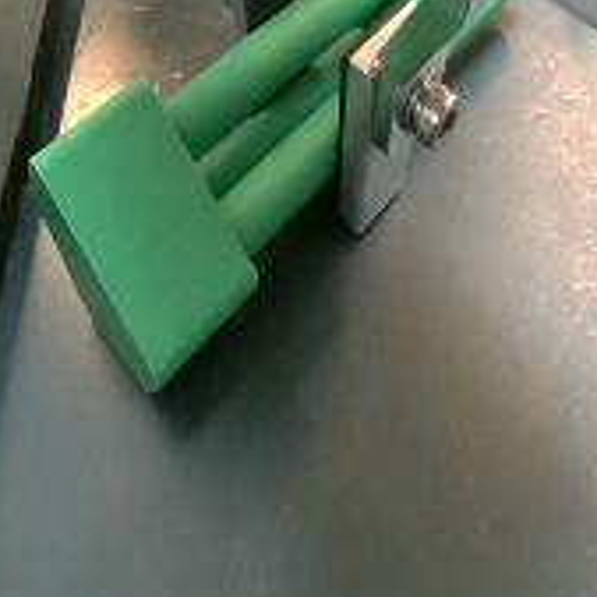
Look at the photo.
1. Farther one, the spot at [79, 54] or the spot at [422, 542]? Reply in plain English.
The spot at [79, 54], it's more distant.
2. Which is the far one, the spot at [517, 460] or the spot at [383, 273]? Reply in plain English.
It's the spot at [383, 273].
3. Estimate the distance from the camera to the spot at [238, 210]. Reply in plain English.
Depth: 5.0 inches.
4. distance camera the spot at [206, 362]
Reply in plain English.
Around 5.0 inches.
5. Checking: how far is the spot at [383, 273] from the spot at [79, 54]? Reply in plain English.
Approximately 4.5 inches.
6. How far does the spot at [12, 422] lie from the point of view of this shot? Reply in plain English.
The depth is 4.8 inches.
